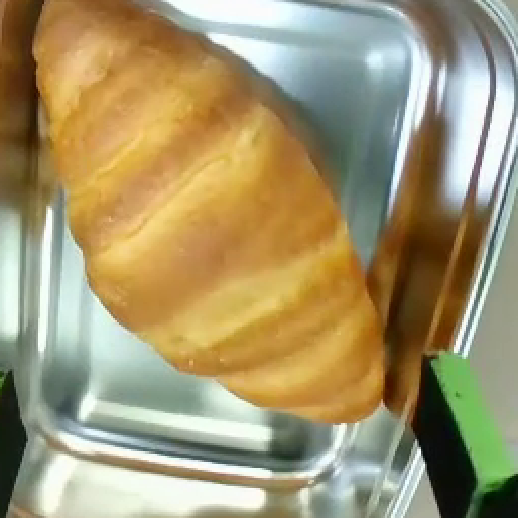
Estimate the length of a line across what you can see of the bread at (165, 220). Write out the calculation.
Real size ≈ 6.2 cm
Opposite edges: (84, 251), (313, 166)
Size in the image = √((313 − 84)² + (251 − 166)²) = 244 px
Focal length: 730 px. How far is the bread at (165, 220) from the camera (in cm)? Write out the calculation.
Depth = focal length × real size / size in the image = 730 × 6.2 / 244 = 18.5 cm
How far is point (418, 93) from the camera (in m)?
0.199
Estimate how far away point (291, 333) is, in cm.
18.0
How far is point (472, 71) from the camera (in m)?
0.168
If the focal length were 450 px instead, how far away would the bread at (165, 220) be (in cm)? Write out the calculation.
Depth = focal length × real size / size in the image = 450 × 6.2 / 244 = 11.4 cm
